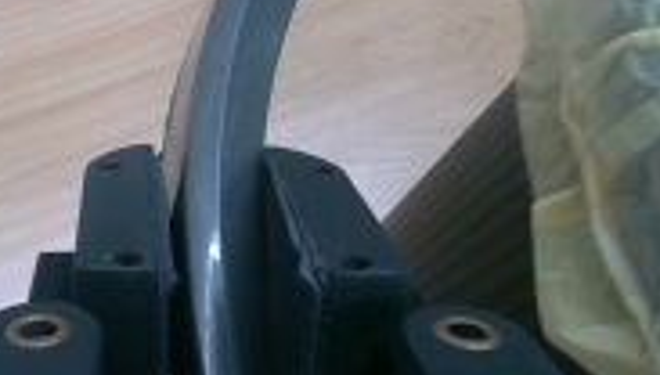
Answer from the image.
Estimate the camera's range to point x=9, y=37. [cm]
45.3 cm
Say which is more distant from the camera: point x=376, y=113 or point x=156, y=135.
point x=376, y=113
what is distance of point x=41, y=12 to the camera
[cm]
47.0 cm
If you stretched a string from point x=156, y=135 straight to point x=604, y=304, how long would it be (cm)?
29.5 cm
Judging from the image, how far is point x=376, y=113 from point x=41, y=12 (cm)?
22.5 cm
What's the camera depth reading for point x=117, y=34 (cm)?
48.4 cm
